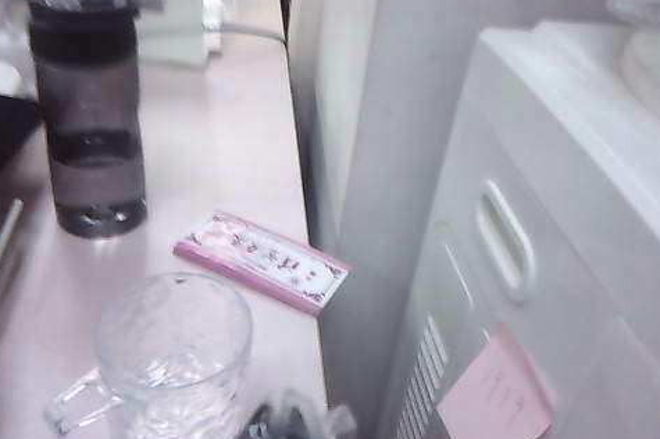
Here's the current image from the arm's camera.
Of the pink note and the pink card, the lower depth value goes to the pink note.
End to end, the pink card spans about 130 mm.
